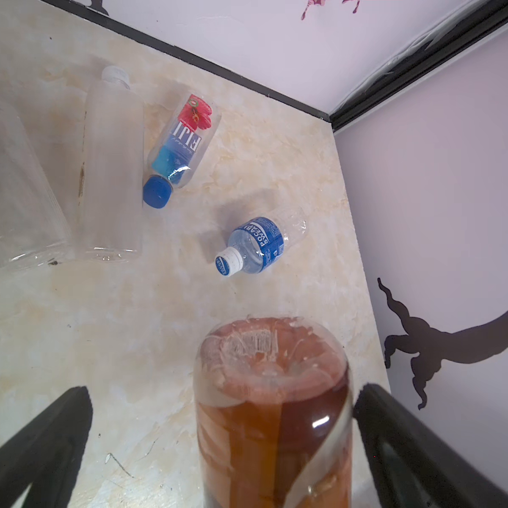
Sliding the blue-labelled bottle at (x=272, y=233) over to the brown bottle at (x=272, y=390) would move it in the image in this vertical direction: down.
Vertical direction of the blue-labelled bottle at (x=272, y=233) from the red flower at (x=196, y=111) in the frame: down
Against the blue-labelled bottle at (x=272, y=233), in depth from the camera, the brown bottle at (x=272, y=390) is closer.
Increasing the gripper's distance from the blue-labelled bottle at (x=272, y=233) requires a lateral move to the left.
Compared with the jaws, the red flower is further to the left in the image.
